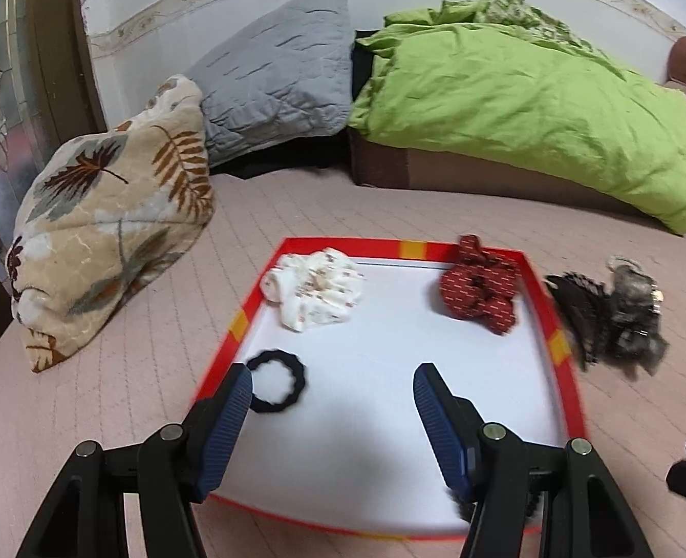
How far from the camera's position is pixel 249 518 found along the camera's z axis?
0.15 metres

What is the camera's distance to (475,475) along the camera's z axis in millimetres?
61

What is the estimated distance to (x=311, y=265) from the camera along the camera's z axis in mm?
290

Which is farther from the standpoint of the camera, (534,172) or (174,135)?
(534,172)

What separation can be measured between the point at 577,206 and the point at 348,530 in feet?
1.93

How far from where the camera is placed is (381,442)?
184 mm

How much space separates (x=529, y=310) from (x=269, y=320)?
9.62 inches

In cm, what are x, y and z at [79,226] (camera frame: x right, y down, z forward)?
(-29.4, -6.2, 25.9)

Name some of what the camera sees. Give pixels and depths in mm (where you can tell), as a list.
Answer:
- pink quilted bed (143, 371): 242 mm
- thin black hair tie (278, 381)
- shallow tray (550, 314): 227 mm
- green duvet (532, 99): 342 mm
- grey pillow (281, 68): 433 mm
- cream scrunchie (317, 294): 265 mm

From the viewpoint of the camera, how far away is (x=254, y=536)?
0.14 meters

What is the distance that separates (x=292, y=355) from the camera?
0.24 metres

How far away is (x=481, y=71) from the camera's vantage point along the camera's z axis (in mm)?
356

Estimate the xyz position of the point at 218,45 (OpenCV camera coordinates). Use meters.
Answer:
(-0.291, -0.562, 0.560)

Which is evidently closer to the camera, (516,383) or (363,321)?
(516,383)

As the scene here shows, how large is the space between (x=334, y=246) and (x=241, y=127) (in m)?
0.31

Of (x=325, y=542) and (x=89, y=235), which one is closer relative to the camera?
(x=325, y=542)

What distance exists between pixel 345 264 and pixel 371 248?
5.1cm

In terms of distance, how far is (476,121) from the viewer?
14.91 inches
